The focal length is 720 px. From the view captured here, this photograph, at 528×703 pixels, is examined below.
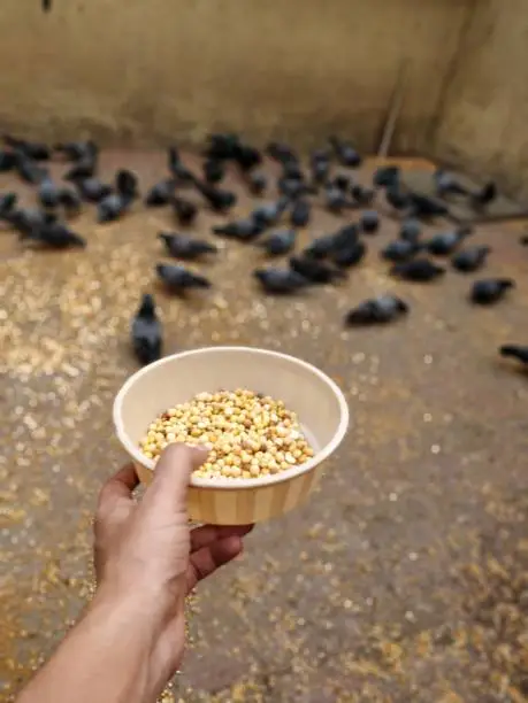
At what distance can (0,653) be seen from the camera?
4.92ft

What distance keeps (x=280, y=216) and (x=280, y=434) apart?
8.30ft

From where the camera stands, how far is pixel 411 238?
3.55 m

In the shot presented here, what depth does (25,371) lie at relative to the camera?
2385 mm

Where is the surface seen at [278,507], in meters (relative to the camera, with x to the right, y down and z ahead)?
(0.02, 0.26, 1.19)

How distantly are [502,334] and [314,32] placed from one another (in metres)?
2.58

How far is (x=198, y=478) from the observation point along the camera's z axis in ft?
3.67

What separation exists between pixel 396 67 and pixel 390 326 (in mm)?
2672

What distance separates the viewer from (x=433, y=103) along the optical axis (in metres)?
5.07

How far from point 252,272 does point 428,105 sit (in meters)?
2.60

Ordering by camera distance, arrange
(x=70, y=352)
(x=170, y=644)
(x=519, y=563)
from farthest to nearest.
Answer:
(x=70, y=352)
(x=519, y=563)
(x=170, y=644)

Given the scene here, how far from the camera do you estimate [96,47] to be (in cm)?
421

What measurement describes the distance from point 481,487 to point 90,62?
3425mm

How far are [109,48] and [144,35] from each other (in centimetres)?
22

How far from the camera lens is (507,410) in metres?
2.47

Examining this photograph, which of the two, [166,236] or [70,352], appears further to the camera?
[166,236]

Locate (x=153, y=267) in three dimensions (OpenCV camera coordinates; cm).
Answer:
(-48, -37, 316)

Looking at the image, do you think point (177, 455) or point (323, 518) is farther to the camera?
point (323, 518)

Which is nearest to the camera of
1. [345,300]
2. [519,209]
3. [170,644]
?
[170,644]

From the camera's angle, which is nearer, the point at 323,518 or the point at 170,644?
the point at 170,644

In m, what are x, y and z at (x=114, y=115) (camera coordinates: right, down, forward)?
(-0.92, -1.46, 4.46)

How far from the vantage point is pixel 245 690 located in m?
1.49

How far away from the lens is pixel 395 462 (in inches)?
85.3
